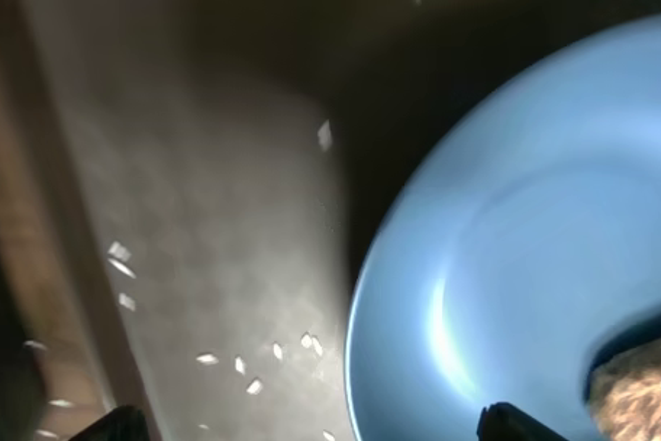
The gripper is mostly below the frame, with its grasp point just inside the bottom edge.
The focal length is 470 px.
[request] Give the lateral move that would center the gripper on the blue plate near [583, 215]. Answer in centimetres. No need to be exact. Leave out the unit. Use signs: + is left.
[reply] -10
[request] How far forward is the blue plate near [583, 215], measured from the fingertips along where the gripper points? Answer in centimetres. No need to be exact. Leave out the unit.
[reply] 10
